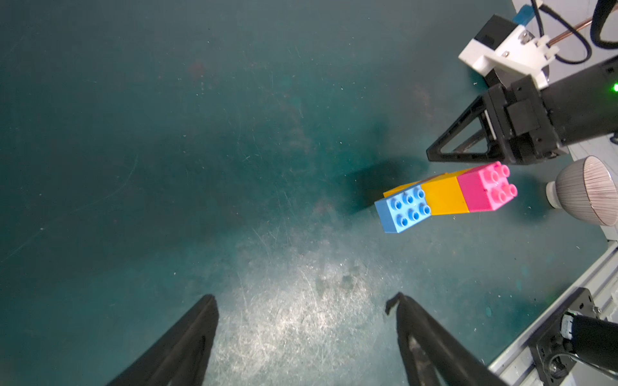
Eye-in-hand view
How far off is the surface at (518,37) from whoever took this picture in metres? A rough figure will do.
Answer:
approx. 0.21 m
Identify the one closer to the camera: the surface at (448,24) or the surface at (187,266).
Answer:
the surface at (187,266)
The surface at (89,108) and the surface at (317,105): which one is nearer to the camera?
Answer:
the surface at (89,108)
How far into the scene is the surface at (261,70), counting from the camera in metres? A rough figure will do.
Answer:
approx. 0.24 m
